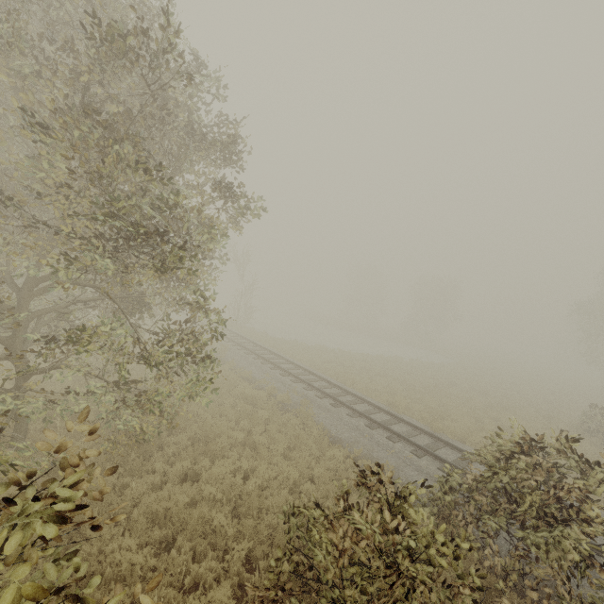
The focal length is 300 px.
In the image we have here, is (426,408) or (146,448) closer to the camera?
(146,448)

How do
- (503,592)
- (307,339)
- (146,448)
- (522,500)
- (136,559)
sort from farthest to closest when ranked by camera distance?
(307,339), (146,448), (503,592), (522,500), (136,559)

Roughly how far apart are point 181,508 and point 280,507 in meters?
2.28

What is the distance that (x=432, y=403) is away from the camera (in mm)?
17359

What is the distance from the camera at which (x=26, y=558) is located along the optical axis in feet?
7.76

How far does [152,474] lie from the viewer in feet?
25.9

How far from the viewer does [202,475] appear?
7.63 m

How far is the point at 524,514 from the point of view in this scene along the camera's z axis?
5633 millimetres

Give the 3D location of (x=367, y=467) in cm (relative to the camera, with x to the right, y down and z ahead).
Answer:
(94, 238, 434)

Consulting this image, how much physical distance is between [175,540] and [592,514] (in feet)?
26.5

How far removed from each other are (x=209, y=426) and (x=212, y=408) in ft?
4.72

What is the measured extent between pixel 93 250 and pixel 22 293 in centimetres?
386

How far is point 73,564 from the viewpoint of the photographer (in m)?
2.86

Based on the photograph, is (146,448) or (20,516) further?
(146,448)

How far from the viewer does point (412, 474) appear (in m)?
9.45

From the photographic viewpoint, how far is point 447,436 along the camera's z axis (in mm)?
13312

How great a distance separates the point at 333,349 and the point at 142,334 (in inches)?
686

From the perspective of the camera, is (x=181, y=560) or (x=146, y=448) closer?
(x=181, y=560)

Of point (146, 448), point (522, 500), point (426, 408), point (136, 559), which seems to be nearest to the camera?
point (136, 559)
